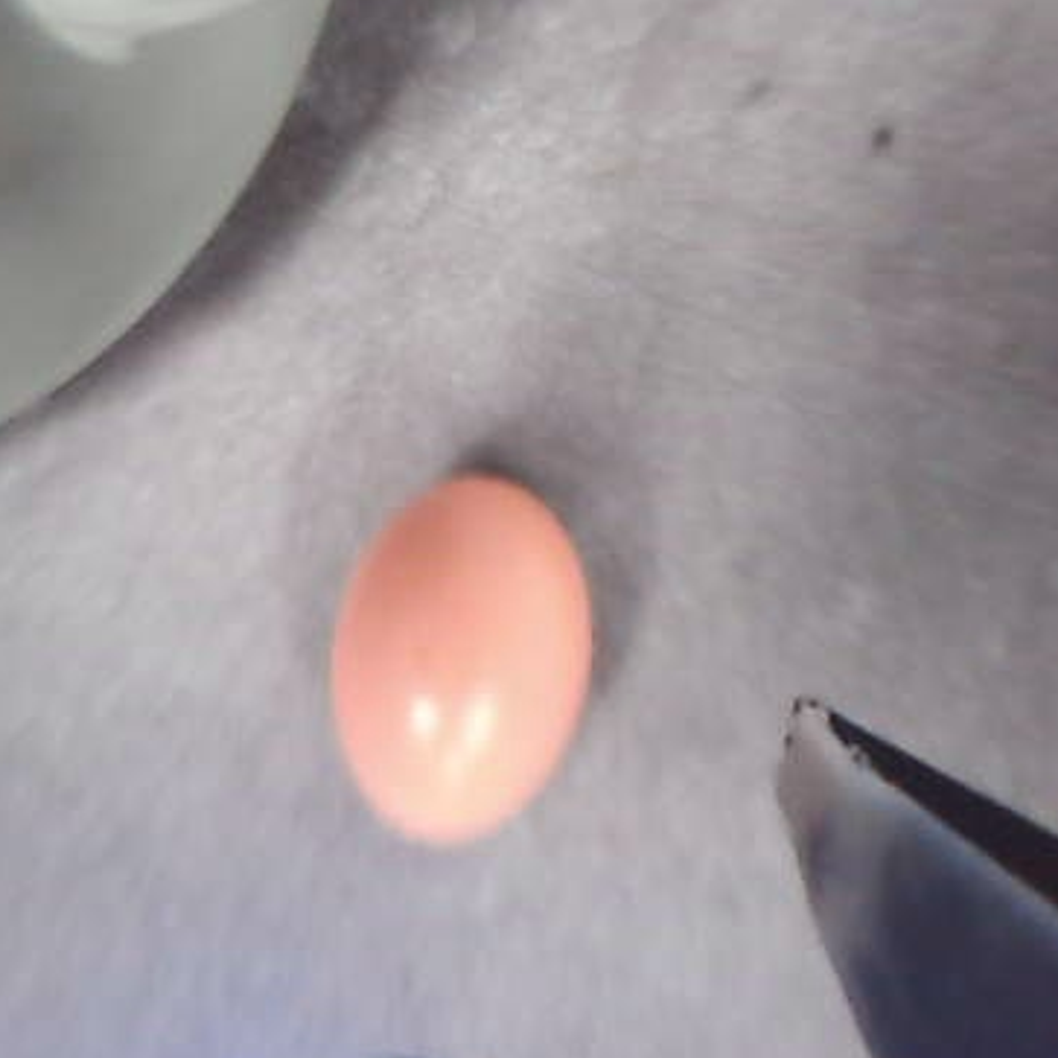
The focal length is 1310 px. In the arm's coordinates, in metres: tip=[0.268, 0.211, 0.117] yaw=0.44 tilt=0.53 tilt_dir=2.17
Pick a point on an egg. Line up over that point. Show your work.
Egg: pixel (464, 616)
Spot straight below the gripper: (429, 709)
Error right in the image: about 0.007 m
Error up in the image: about 0.015 m
Image right, in the arm's axes = (cos(yaw), sin(yaw)) = (cos(0.44), sin(0.44)) = (0.905, 0.426)
Image up, in the arm's axes = (-sin(yaw), cos(yaw)) = (-0.426, 0.905)
Move = error right * image right + error up * image up = 0.007 * (0.905, 0.426) + 0.015 * (-0.426, 0.905) = (0.000, 0.017) m
Goal = tip + move = (0.268, 0.211) + (0.000, 0.017) = (0.268, 0.228) m
Distance to move = sqrt(0.000^2 + 0.017^2) = 0.017 m
Already lined up (within 0.02 m)? 0.017 < 0.02, so yes
